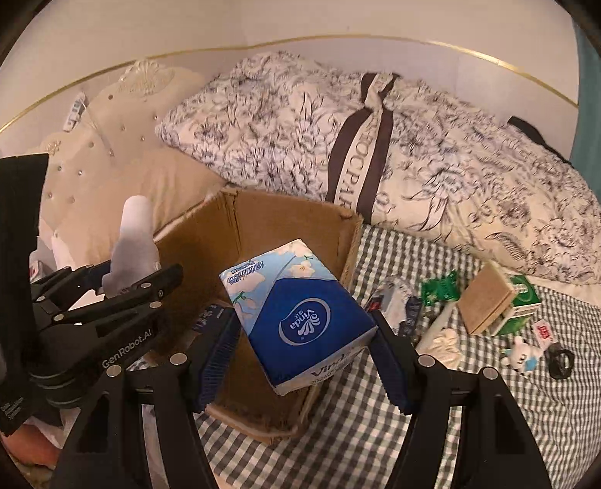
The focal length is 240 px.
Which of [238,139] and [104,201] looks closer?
[104,201]

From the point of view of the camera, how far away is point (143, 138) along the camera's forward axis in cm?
87.2

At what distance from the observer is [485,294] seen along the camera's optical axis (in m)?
0.279

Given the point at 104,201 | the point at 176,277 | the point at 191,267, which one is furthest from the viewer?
the point at 104,201

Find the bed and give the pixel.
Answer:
(558, 419)

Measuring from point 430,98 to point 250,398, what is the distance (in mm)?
893

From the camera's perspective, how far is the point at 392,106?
599 millimetres

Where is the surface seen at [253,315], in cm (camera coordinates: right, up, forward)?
(-2.1, -3.3, 10.5)

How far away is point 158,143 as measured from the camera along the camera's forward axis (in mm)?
694

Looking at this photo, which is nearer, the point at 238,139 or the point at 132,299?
the point at 132,299

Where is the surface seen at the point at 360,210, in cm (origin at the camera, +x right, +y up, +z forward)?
(12.8, 7.3, 49.2)

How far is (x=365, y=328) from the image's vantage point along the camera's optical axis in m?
0.096

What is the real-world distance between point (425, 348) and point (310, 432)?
186 mm

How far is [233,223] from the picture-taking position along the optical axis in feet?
1.303

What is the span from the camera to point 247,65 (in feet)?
2.517

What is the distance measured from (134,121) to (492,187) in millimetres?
1358

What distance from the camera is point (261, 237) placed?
1.318ft

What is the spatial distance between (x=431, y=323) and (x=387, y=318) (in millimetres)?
113
